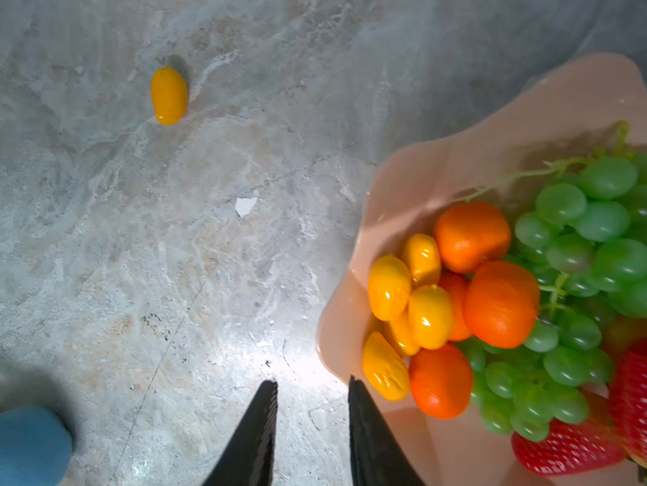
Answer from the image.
Hand frame: the fruit bowl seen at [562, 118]'s up/down offset from the tool axis?
A. up by 0.077 m
B. down by 0.077 m
Answer:
A
Is the fruit bowl sitting left or right of the fingertips?
A. right
B. left
Answer:
A
What's the remaining forward stroke to the fruit bowl?
A. 0.181 m
B. 0.088 m
C. 0.020 m
D. 0.042 m
Answer:
B
Tell me which way, left or right, the TCP should go for the small oval yellow-orange toy kumquat seen at [384, 367].
A. right
B. left
Answer:
A
With 0.087 m more along my pointing direction, would I still be short of the small oval yellow-orange toy kumquat seen at [384, 367]?
A. No
B. Yes
Answer:
A
